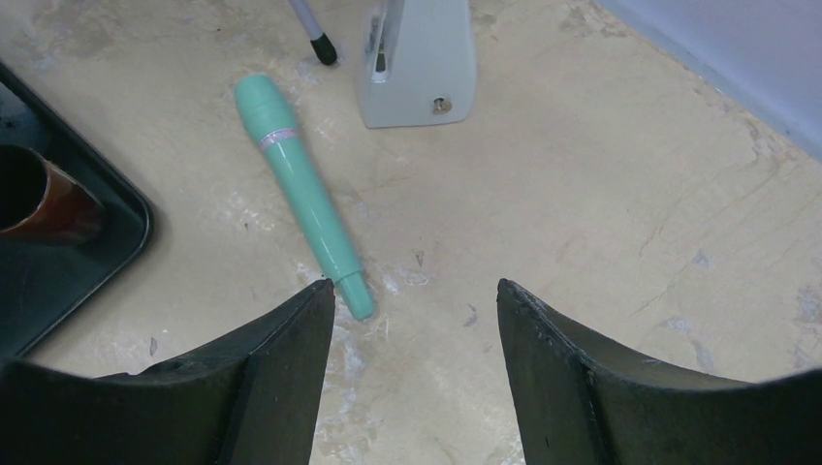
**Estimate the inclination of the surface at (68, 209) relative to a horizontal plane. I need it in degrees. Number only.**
80

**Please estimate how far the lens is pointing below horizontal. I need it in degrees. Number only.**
75

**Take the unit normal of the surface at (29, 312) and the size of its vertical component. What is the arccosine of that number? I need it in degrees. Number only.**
1

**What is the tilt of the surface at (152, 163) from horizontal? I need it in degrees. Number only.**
0

